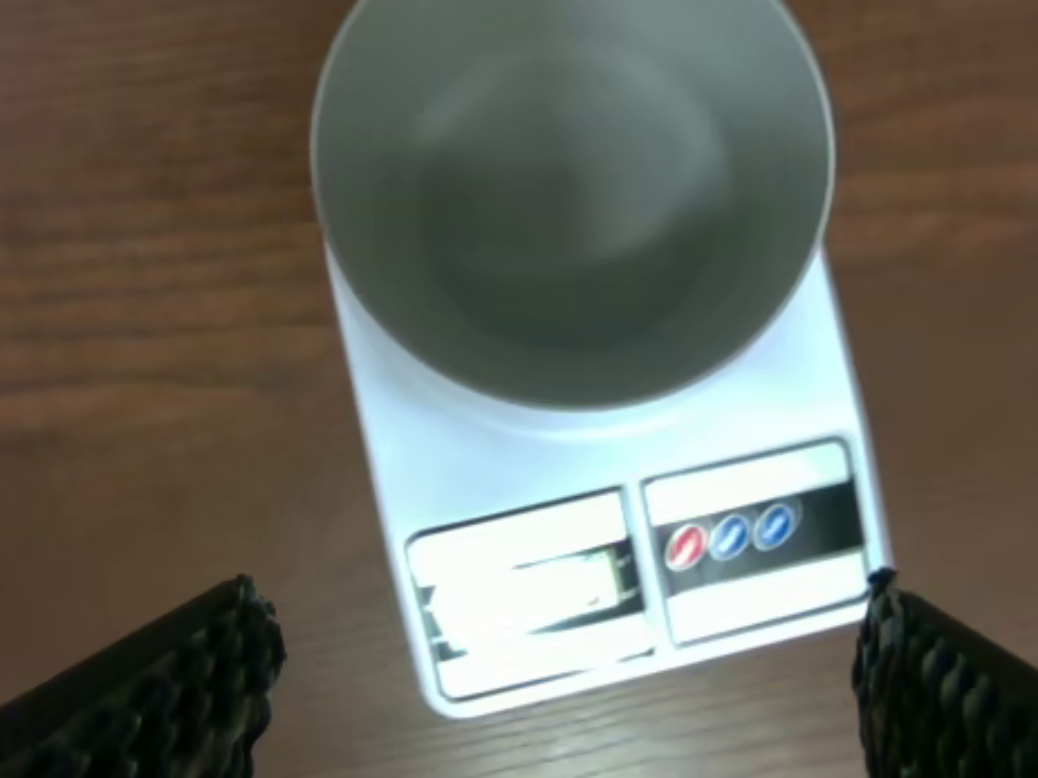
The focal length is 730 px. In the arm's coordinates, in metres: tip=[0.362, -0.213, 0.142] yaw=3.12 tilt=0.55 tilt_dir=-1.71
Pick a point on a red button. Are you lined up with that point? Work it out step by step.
Red button: at (689, 539)
Spot straight below the gripper: (536, 522)
Gap right in the picture ~ 0.048 m
Gap up in the picture ~ -0.005 m
Picture right, in the arm's axes = (cos(yaw), sin(yaw)) = (cos(3.12), sin(3.12)) = (-1.000, 0.022)
Picture up, in the arm's axes = (-sin(yaw), cos(yaw)) = (-0.022, -1.000)
Move = gap right * picture right + gap up * picture up = 0.048 * (-1.000, 0.022) + (-0.005) * (-0.022, -1.000) = (-0.048, 0.006) m
Target = tip + move = (0.362, -0.213) + (-0.048, 0.006) = (0.314, -0.207) m
Distance to move = sqrt((-0.048)**2 + 0.006**2) = 0.048 m
Lined up (within 0.02 m)? 0.048 >= 0.02, so no
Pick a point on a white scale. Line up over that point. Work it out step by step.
White scale: at (539, 501)
Spot straight below the gripper: (536, 522)
Gap right in the picture ~ 0.001 m
Gap up in the picture ~ 0.007 m
Picture right, in the arm's axes = (cos(yaw), sin(yaw)) = (cos(3.12), sin(3.12)) = (-1.000, 0.022)
Picture up, in the arm's axes = (-sin(yaw), cos(yaw)) = (-0.022, -1.000)
Move = gap right * picture right + gap up * picture up = 0.001 * (-1.000, 0.022) + 0.007 * (-0.022, -1.000) = (-0.001, -0.007) m
Target = tip + move = (0.362, -0.213) + (-0.001, -0.007) = (0.361, -0.220) m
Distance to move = sqrt((-0.001)**2 + (-0.007)**2) = 0.007 m
Lined up to begin with (within 0.02 m)? 0.007 < 0.02, so yes
